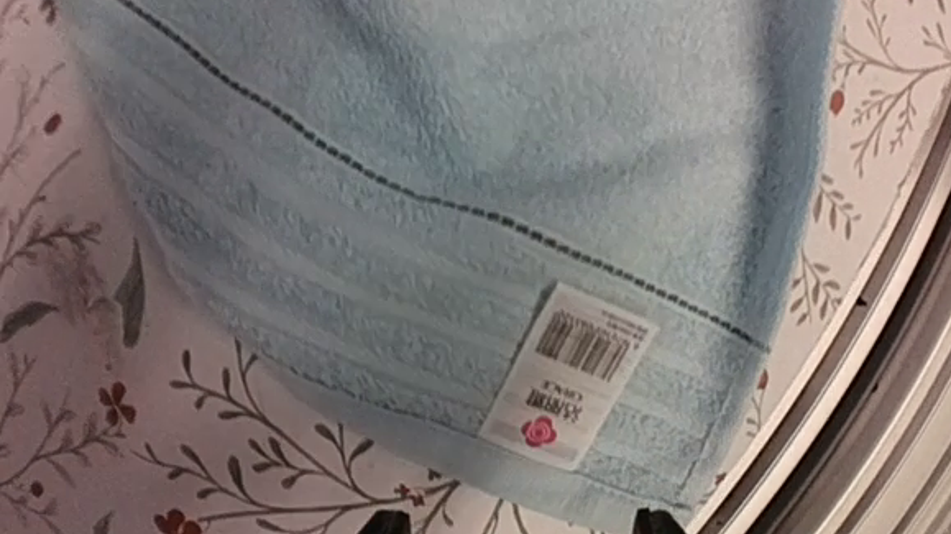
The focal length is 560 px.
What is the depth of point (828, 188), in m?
0.152
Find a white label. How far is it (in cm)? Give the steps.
Pixel: (567, 377)
Edge pixels: (529, 457), (606, 302)
Size in the image = sqrt((606 - 529)^2 + (457 - 302)^2) = 173 px
Physical size: about 4.8 cm
Distance from the camera = focal length * physical size / size in the image = 560 * 4.8 / 173 = 15.5 cm
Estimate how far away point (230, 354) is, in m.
0.141
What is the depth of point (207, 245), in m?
0.138
